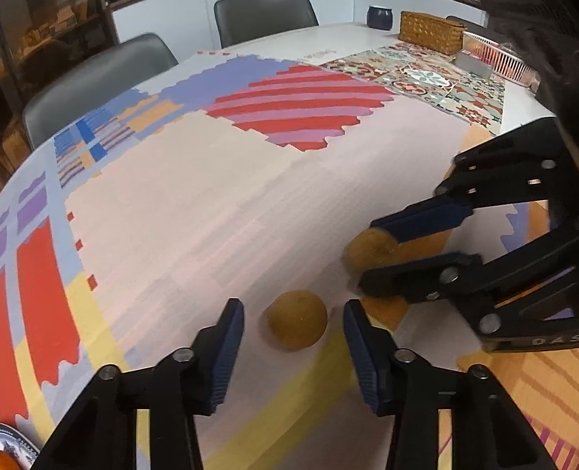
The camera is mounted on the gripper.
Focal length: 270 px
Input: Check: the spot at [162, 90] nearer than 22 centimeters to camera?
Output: no
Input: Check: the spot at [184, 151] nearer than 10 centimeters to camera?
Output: no
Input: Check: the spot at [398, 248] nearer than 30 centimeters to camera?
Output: yes
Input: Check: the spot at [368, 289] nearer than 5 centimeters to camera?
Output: no
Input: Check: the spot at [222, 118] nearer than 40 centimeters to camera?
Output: yes
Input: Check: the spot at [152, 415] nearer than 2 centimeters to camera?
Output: no
